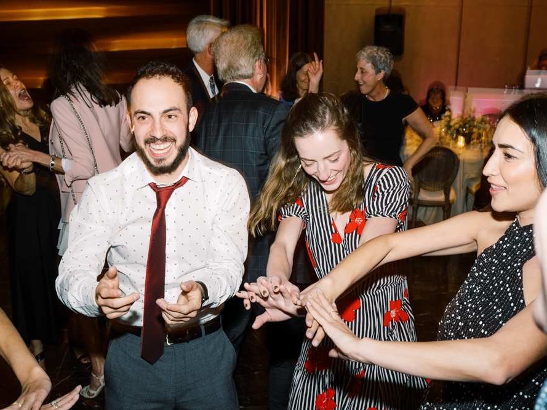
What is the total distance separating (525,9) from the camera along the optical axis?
858 centimetres

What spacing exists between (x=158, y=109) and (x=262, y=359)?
2.09m

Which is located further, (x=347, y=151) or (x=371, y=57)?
(x=371, y=57)

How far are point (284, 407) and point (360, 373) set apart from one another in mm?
823

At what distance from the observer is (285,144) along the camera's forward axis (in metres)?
1.89

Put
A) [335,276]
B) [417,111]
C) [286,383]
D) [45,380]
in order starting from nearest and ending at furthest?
[45,380], [335,276], [286,383], [417,111]

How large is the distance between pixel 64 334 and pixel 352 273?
2591 millimetres

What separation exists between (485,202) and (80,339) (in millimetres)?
3438

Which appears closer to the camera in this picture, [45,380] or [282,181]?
[45,380]

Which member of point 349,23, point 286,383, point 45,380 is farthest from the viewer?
point 349,23

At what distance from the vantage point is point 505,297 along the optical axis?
48.1 inches

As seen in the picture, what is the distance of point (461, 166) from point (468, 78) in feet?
15.7

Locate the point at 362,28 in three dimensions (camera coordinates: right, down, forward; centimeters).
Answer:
(154, -306, 816)

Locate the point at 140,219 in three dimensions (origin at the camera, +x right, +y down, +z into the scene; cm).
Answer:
(-43, 5, 151)

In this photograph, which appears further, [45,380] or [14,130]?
[14,130]

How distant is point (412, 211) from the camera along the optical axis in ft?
16.2

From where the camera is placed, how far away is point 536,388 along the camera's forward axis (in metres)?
1.14

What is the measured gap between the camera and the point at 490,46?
28.4 feet

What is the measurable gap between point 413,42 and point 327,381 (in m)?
7.88

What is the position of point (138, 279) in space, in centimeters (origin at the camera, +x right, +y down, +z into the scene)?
(-44, 24, 151)

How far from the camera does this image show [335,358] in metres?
1.70

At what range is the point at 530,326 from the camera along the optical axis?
1.02 m

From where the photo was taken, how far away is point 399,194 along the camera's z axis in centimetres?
175
